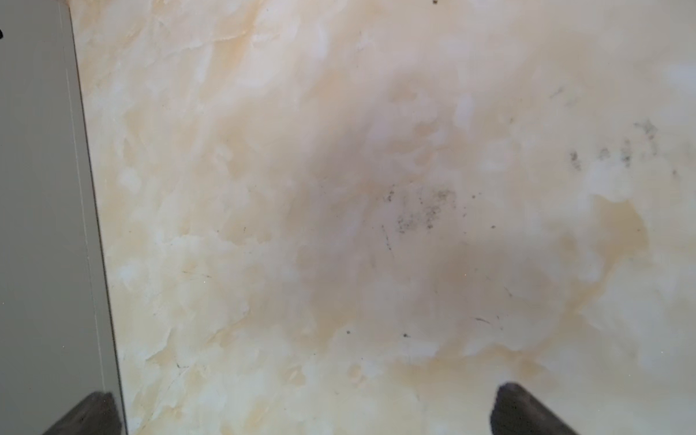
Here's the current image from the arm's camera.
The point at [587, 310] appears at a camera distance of 143 millimeters.
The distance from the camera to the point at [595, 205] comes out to 145 millimeters.
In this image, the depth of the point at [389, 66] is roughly 182 millimeters.
